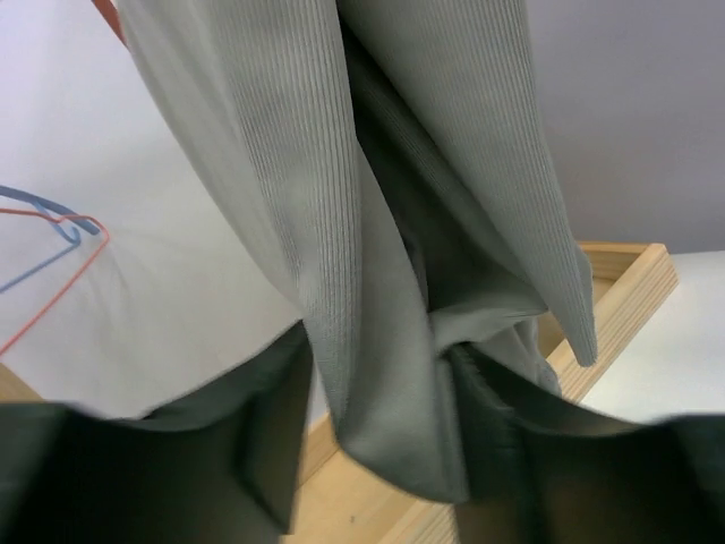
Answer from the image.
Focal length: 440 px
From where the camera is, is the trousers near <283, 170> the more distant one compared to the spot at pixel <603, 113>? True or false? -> False
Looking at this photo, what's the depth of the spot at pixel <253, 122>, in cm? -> 8.9 cm.
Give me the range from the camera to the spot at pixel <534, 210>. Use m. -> Close to 0.106 m.
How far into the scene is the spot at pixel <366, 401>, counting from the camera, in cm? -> Around 11.3 cm.
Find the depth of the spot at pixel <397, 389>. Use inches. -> Depth: 4.5 in.
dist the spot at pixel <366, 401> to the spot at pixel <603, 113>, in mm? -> Around 537 mm.
